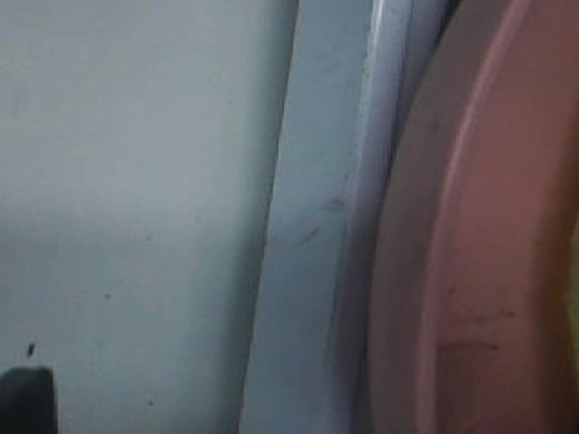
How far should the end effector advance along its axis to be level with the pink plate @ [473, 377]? Roughly 4.7 cm
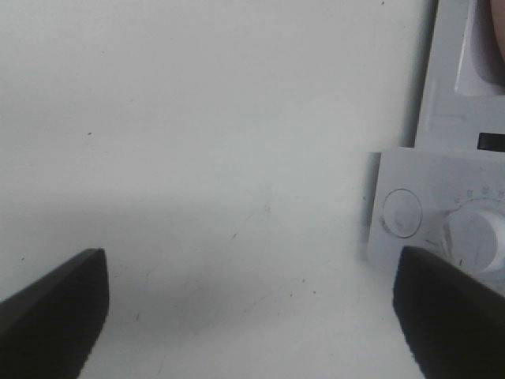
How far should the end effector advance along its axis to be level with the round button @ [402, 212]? Roughly 16.7 cm
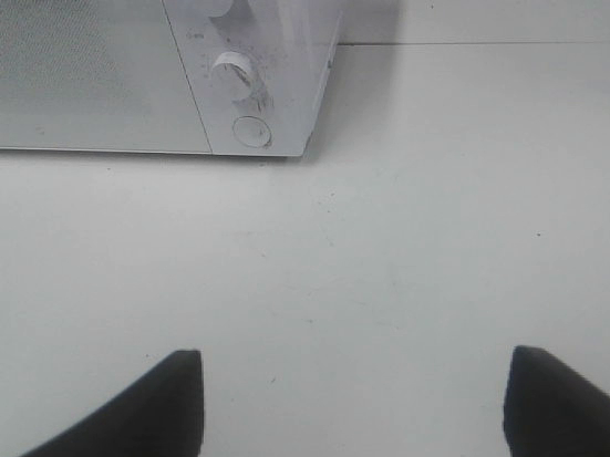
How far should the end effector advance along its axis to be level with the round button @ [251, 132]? Roughly 42.6 cm
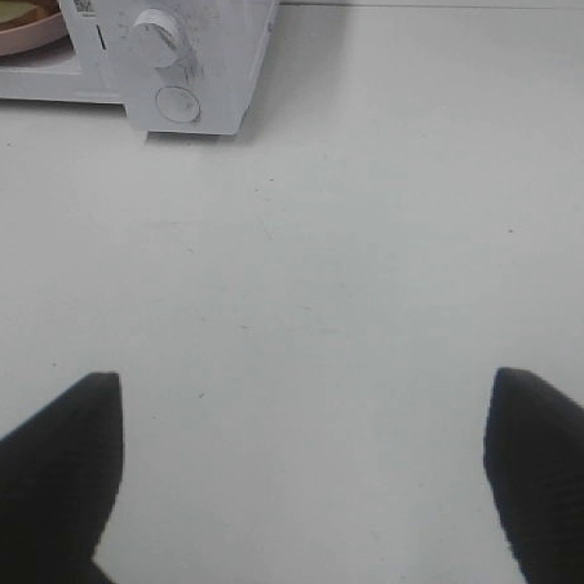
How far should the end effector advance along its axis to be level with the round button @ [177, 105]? Roughly 42.8 cm
